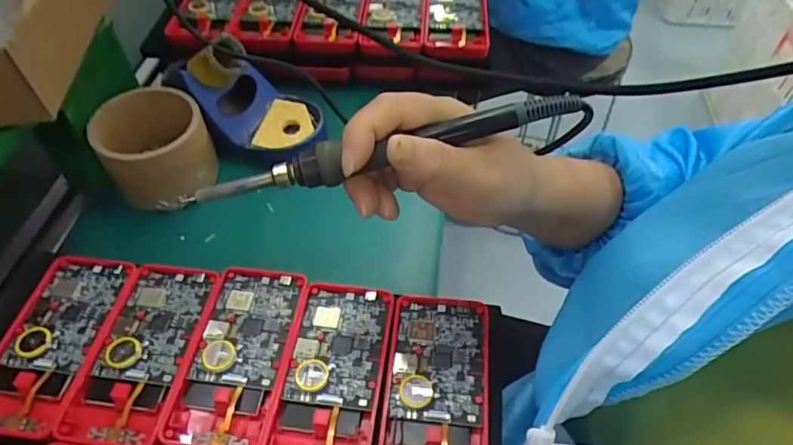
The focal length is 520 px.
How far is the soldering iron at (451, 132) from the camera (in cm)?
26.7
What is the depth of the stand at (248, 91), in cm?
46.1
